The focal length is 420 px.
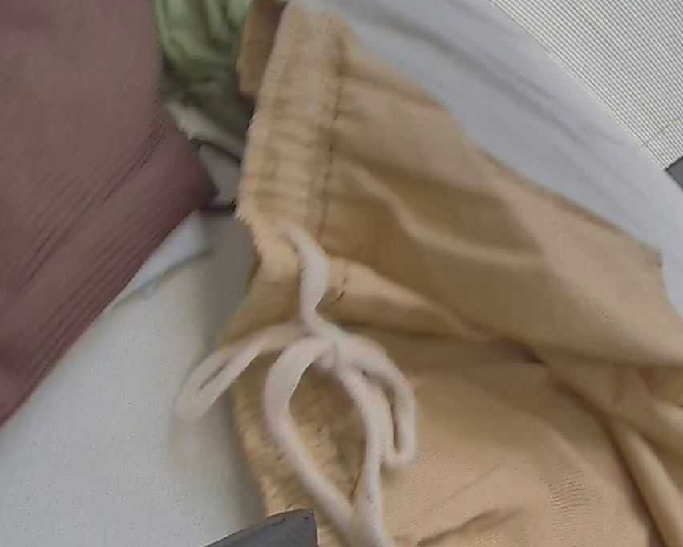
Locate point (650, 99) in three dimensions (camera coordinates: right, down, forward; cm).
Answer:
(91.3, -58.5, 100.4)

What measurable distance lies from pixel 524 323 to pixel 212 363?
0.370 ft

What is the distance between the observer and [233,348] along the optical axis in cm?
13.9

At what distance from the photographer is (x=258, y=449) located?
0.126 metres

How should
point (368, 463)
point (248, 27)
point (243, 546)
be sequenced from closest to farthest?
point (243, 546)
point (368, 463)
point (248, 27)

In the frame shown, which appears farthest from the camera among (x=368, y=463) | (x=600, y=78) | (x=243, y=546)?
(x=600, y=78)

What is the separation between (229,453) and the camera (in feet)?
0.454

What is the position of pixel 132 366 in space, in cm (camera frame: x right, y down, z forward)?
(-7.3, 3.0, 14.3)

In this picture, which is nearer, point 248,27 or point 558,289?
point 558,289

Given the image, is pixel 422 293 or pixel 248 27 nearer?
pixel 422 293

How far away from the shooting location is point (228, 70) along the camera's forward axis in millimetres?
192

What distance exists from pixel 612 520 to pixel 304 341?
0.624 feet

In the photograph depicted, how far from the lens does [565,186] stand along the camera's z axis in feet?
1.337

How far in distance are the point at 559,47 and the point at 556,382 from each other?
3.876 feet

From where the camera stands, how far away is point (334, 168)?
0.151 m

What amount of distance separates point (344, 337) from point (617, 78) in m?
1.329

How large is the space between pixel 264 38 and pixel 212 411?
152 mm

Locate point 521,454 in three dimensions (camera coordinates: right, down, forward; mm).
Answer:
(79, 85, 170)

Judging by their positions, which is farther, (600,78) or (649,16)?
(600,78)

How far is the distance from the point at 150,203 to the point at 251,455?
0.322ft

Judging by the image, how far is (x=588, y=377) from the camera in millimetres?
186

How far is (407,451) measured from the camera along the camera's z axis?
0.139 m

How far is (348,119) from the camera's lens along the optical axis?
0.154 m
